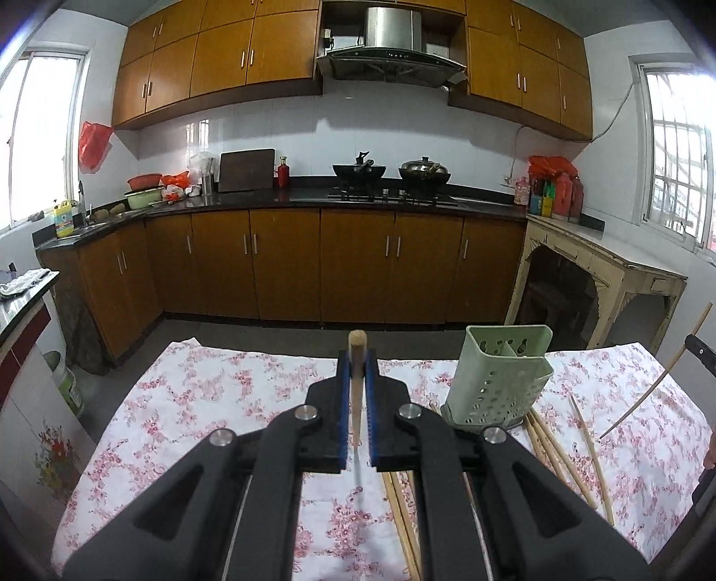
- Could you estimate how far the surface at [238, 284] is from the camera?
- 1.51 meters or so.
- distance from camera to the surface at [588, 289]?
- That's 1.23 meters.
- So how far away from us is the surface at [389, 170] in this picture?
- Estimated at 1.76 meters.
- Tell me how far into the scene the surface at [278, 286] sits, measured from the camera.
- It's 1.52 meters away.
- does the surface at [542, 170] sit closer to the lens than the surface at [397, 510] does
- no
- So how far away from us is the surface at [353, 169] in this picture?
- It's roughly 1.39 meters from the lens.
